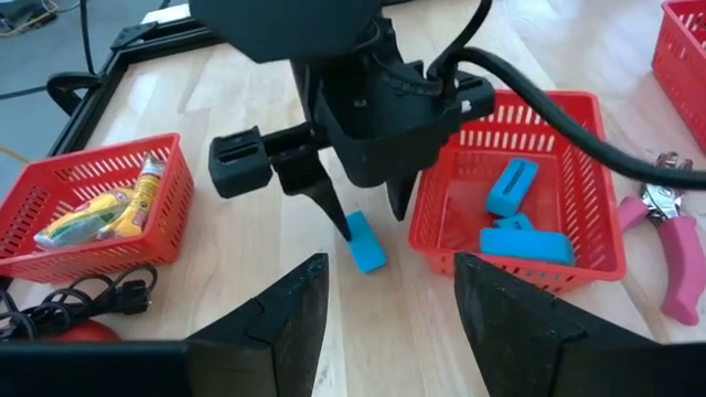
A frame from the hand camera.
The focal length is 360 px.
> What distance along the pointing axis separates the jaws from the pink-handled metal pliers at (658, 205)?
13.5 cm.
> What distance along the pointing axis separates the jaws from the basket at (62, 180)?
22.8 cm.
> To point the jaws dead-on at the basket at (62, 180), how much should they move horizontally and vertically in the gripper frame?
29.3 cm left / 4.0 cm down.
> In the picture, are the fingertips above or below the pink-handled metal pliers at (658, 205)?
Below.
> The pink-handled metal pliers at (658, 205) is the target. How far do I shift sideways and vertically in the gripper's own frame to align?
20.0 cm right / 3.0 cm down.
